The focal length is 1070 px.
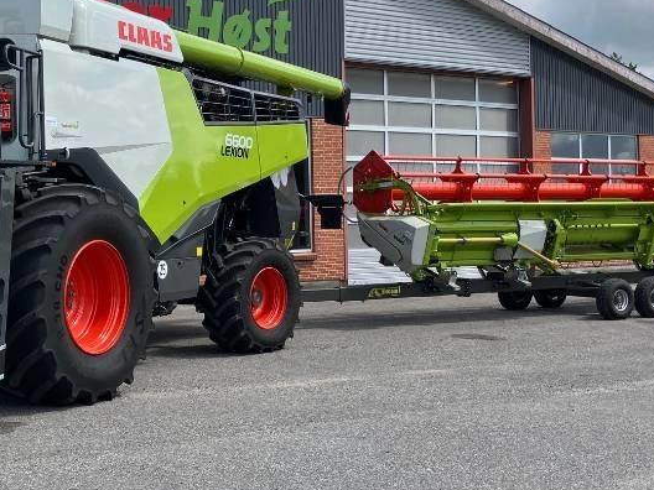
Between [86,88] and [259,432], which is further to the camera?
[86,88]

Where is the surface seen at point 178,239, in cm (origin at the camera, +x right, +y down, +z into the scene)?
(-129, -5, 924)

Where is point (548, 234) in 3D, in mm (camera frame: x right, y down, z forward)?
(2828, -135, 14124)

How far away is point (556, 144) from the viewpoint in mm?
22705

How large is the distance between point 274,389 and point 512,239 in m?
6.21

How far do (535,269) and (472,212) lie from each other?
1366mm

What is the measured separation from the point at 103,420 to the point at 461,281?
23.2ft

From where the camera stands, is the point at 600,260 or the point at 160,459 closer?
the point at 160,459

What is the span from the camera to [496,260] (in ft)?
44.4

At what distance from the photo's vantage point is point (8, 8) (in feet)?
24.5

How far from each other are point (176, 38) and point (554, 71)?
14456 millimetres

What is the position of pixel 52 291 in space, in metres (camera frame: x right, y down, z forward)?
(-1.78, 0.30, 6.80)

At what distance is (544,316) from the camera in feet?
47.4

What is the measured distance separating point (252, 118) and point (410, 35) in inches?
396

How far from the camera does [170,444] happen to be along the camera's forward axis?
6094mm

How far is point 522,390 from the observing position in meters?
8.30

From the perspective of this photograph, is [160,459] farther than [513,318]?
No

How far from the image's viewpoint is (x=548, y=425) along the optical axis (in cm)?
696

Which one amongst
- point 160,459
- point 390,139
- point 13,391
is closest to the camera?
point 160,459

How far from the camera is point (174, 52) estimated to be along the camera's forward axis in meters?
9.30

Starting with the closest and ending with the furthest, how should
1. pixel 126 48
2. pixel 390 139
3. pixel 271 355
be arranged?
pixel 126 48 < pixel 271 355 < pixel 390 139

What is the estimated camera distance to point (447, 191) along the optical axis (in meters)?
13.2

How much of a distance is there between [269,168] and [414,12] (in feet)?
33.4
